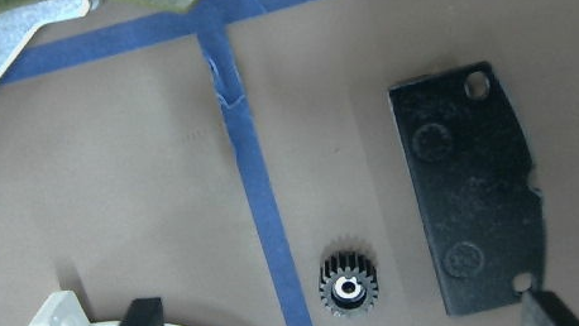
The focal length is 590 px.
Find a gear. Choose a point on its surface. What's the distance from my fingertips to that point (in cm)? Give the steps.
Where the fingertips would meet: pixel (338, 307), depth ~ 16.0 cm
Gear: pixel (349, 287), depth ~ 21.7 cm
Forward = object depth - fingertip depth = 21.7 - 16.0 = 5.7 cm
Right of the fingertips ~ 0.9 cm
Down from the fingertips ~ 1.3 cm
Distance = sqrt(forward**2 + right**2 + down**2) = sqrt(5.7**2 + 0.9**2 + 1.3**2) = 5.9 cm
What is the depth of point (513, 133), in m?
0.195
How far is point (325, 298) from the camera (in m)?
0.219
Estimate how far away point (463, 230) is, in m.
0.205
